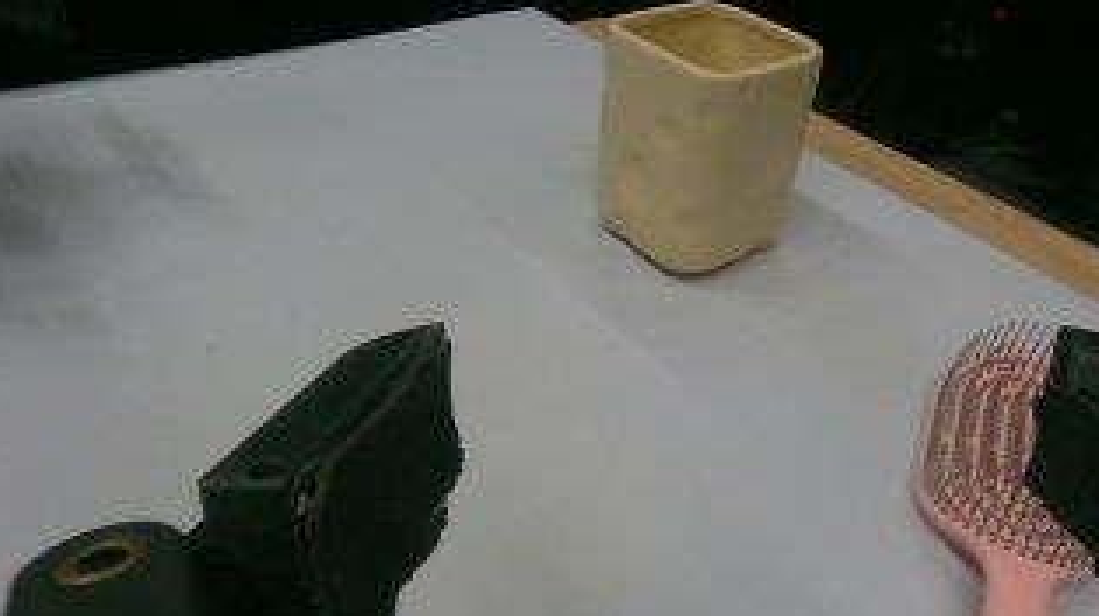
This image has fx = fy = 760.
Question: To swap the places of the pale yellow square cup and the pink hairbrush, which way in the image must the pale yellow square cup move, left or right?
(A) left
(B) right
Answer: (B)

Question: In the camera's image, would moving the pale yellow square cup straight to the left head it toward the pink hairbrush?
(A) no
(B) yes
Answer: (A)

